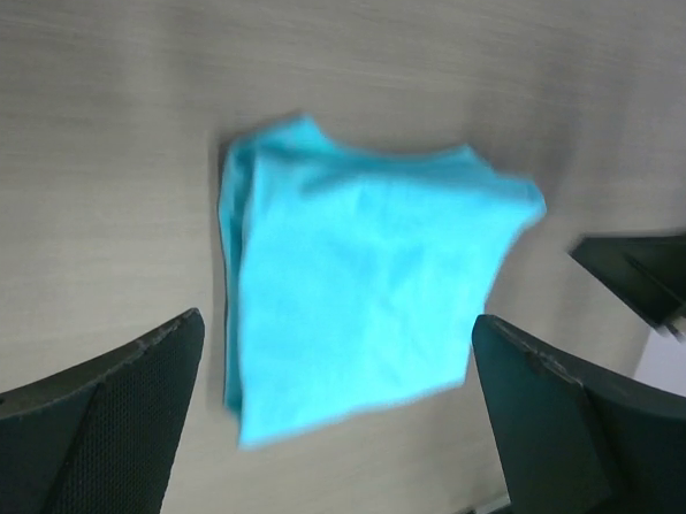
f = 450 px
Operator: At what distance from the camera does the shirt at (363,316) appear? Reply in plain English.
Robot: 341 mm or so.
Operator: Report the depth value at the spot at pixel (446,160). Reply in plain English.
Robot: I'd estimate 353 mm.
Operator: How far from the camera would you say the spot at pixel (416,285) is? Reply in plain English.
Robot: The camera is 358 mm from the spot at pixel (416,285).
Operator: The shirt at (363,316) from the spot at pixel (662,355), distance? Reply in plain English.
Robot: Around 602 mm, point to point.
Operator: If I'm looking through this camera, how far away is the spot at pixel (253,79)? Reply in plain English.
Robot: It's roughly 267 mm from the lens.
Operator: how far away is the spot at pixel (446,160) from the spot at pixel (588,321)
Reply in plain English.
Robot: 343 mm or so.
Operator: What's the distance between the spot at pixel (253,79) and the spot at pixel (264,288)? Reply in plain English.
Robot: roughly 128 mm
